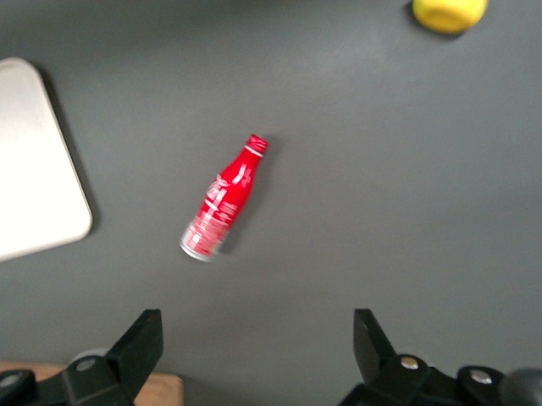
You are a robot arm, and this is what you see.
bottle visible?
Yes
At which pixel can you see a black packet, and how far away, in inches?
Not in view
Tell me the distance from the camera to pixel (x=170, y=39). (Unit: inches)
17.4
Tell me the distance from the camera to pixel (x=158, y=296). (Unit: inches)
19.7
